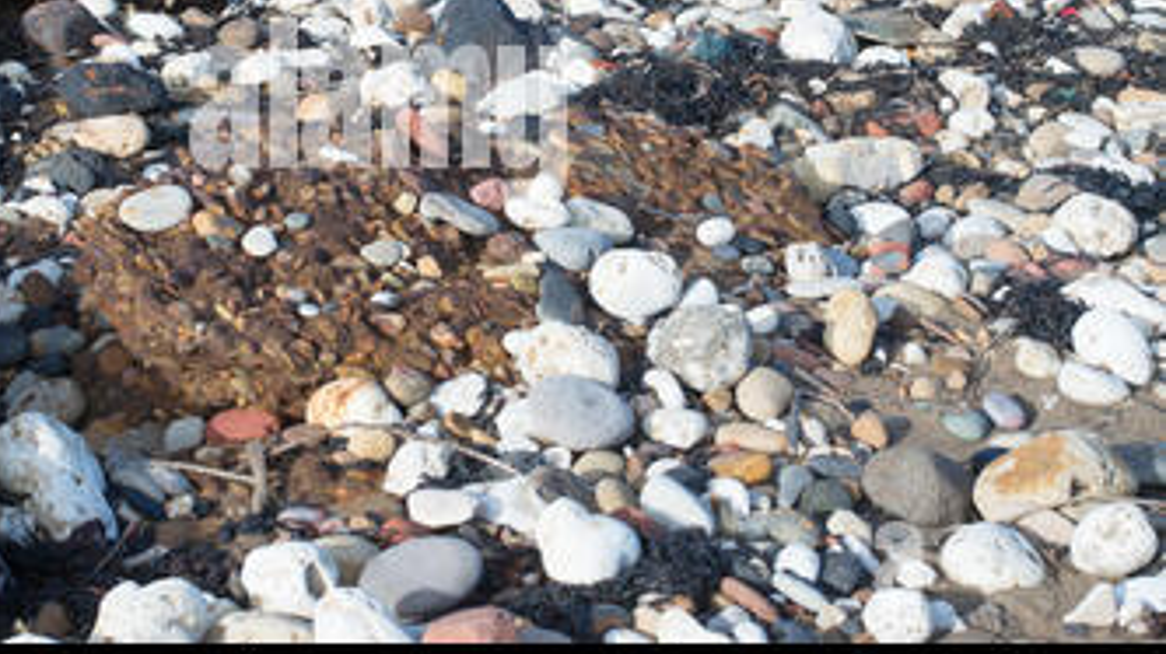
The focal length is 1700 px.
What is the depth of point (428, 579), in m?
2.186
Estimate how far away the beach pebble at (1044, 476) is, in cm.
234.6
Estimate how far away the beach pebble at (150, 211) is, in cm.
285.7
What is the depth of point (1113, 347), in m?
2.652
